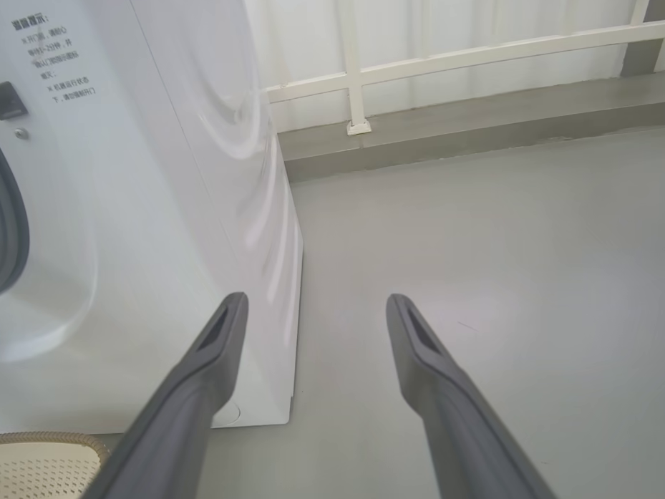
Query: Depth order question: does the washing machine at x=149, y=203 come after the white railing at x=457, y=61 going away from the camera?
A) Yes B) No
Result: B) No
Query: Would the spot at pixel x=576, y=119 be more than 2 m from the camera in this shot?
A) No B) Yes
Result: A) No
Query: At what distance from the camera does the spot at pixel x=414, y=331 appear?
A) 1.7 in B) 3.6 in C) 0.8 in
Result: B) 3.6 in
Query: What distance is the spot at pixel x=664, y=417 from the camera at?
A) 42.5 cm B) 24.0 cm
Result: A) 42.5 cm
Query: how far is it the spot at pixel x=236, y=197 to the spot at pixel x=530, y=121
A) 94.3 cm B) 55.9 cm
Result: A) 94.3 cm
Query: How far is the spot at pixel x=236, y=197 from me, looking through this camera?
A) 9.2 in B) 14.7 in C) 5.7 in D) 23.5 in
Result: B) 14.7 in
